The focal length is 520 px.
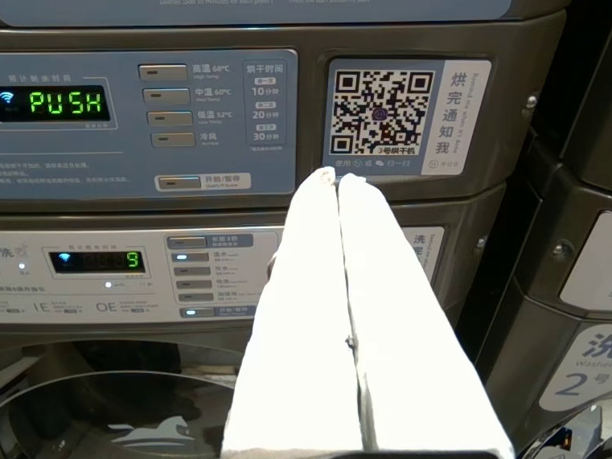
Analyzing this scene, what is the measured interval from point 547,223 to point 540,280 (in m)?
0.060

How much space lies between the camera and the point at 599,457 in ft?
2.223

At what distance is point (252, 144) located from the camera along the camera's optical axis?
1.117 ft

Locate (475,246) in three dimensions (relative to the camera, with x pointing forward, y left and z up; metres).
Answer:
(0.450, -0.143, -0.014)

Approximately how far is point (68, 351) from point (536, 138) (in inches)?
18.86

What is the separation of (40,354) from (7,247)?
6.55 inches

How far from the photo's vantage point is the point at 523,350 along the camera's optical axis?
548 millimetres

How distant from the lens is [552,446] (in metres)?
0.647

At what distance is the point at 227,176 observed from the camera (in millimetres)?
355

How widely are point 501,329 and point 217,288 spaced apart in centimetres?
31.0

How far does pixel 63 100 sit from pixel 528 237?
0.403 meters

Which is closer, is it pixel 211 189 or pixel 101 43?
pixel 101 43

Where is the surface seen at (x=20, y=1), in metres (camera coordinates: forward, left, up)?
(0.272, 0.152, 0.122)

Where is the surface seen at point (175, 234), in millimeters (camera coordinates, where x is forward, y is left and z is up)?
(388, 97, -3)

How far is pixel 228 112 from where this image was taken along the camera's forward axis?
32.4cm

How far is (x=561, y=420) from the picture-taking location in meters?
0.607

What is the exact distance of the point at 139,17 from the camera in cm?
28.1

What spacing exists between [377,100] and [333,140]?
0.130 feet

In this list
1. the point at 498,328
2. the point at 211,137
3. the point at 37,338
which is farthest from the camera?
the point at 498,328

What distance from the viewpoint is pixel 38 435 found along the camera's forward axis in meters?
0.619

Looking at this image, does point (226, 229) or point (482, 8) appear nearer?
point (482, 8)

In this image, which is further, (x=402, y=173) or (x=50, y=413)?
(x=50, y=413)

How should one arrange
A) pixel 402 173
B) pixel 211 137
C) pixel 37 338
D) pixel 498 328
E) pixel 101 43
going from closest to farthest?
pixel 101 43 → pixel 211 137 → pixel 402 173 → pixel 37 338 → pixel 498 328
